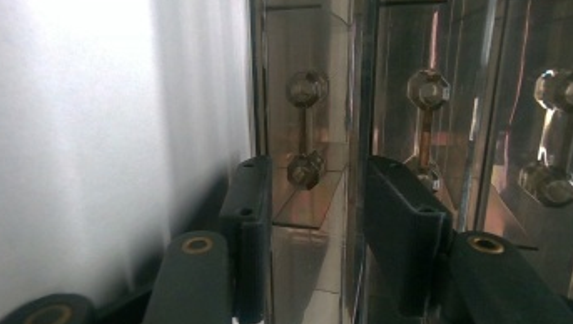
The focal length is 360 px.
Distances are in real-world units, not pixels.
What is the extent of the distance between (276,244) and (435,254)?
0.172 ft

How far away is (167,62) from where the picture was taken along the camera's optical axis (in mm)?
73

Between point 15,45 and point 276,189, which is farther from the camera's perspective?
point 276,189

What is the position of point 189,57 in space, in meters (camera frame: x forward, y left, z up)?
(0.081, 0.022, 0.023)

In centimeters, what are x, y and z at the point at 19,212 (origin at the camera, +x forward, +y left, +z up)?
(4.5, 3.4, -0.6)

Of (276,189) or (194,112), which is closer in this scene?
(194,112)

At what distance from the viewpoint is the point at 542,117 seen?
85 mm

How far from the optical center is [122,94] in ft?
0.202

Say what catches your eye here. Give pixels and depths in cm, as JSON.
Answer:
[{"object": "drawer knob", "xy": [306, 129], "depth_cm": 9.9}]

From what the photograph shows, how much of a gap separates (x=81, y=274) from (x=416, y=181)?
6.8cm

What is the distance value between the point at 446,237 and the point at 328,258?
46 mm

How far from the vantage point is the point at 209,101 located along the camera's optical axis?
91 mm

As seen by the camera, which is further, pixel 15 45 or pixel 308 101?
pixel 308 101

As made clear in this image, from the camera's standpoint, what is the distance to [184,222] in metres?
0.080

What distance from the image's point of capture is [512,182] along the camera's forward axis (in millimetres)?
91

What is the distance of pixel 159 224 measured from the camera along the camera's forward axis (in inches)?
2.84

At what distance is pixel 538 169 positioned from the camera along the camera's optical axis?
8.6 cm

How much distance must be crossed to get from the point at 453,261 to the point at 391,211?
0.017 metres
